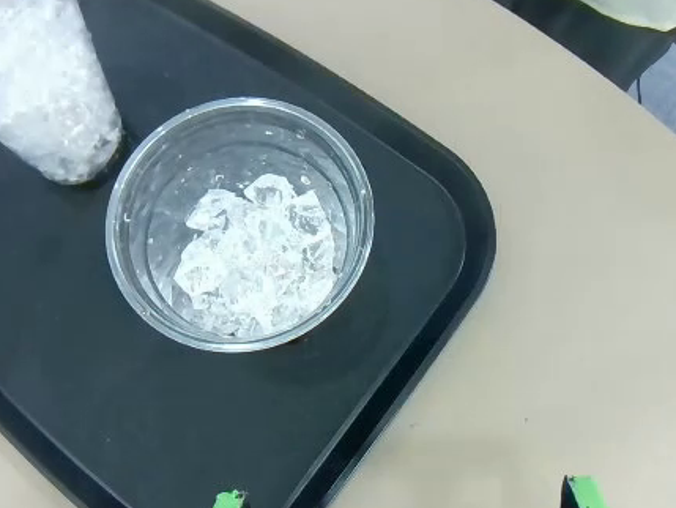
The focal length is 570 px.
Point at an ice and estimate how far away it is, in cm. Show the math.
Pixel: (254, 273)
Edge pixels: (182, 256), (334, 256)
Span in pixels = 334 - 182 = 152 px
True span ≈ 8.1 cm
Distance = focal length × true span / span in pixels = 570 × 8.1 / 152 = 30.4 cm
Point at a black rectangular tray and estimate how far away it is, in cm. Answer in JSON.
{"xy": [145, 423], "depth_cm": 28.0}
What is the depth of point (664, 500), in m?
0.26
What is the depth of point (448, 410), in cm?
27.8
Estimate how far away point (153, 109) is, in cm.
31.2
